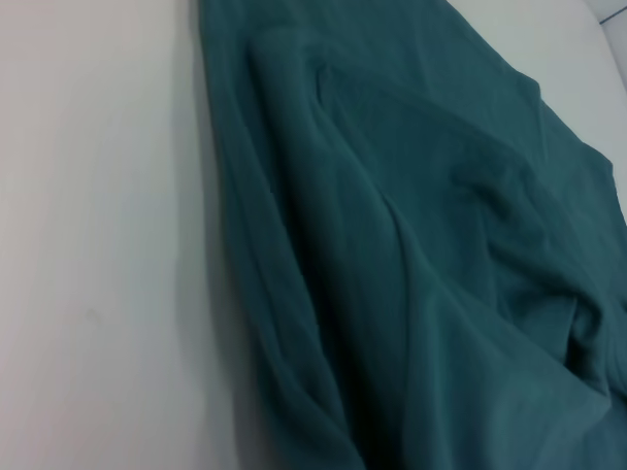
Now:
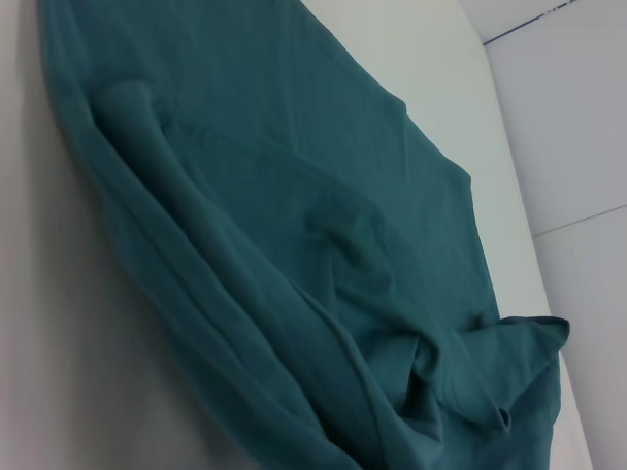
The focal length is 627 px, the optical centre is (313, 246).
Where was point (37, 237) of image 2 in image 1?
[199, 203]
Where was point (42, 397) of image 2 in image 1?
[217, 355]
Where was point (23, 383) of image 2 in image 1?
[198, 341]
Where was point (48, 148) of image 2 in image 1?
[202, 120]
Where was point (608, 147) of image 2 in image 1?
out of view
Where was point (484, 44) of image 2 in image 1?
[600, 23]
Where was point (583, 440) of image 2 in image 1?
out of view
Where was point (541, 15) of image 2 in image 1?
out of view
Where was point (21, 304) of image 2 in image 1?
[190, 265]
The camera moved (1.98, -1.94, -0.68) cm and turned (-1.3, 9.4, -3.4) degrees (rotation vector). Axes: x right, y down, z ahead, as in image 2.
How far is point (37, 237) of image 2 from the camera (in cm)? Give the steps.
In image 1: (199, 203)
Lens distortion: small
Without the rotation = (199, 203) rotated by (1.3, -9.4, 3.4) degrees = (92, 176)
Disparity in y = 176 - 237 = -61 px
Pixels from centre = 176 - 246 = -70 px
Depth = (focal length * move down - pixels from centre * move ahead) / disparity = (627 * (-1.94) - (-70) * (-0.68)) / (-61) = (-1216.38 - 47.6) / (-61) = -1263.98 / (-61) = 20.7 cm
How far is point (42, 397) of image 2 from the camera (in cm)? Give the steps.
In image 1: (217, 355)
Lens distortion: small
Without the rotation = (217, 355) rotated by (1.3, -9.4, 3.4) degrees = (102, 335)
Disparity in y = 335 - 397 = -62 px
Pixels from centre = 335 - 246 = 89 px
Depth = (focal length * move down - pixels from centre * move ahead) / disparity = (627 * (-1.94) - 89 * (-0.68)) / (-62) = (-1216.38 - (-60.52)) / (-62) = -1155.86 / (-62) = 18.6 cm
